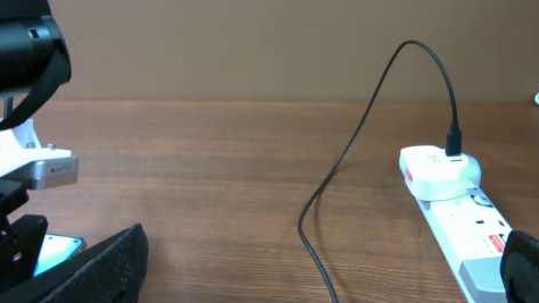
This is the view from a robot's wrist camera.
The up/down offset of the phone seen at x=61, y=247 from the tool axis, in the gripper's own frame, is 181 mm down.
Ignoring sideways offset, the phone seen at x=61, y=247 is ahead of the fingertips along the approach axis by 179 mm.
